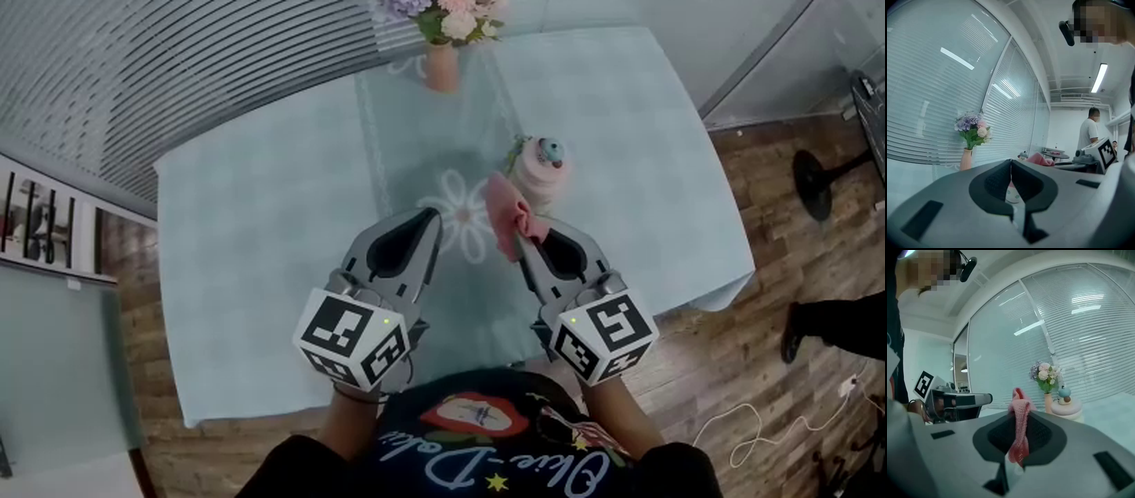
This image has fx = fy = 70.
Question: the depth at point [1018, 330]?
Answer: That's 62 centimetres.

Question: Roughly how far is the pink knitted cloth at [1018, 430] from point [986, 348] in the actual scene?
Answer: Straight line: 90 centimetres.

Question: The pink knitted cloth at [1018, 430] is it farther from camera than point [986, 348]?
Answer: No

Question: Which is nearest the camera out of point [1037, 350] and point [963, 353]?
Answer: It's point [1037, 350].

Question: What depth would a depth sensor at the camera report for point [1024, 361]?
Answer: Roughly 59 centimetres from the viewpoint.

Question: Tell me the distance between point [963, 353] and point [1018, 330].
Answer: I'd say 220 centimetres.

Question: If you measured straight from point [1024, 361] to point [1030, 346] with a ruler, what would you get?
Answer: Best guess: 13 centimetres.

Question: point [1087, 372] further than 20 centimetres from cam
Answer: Yes

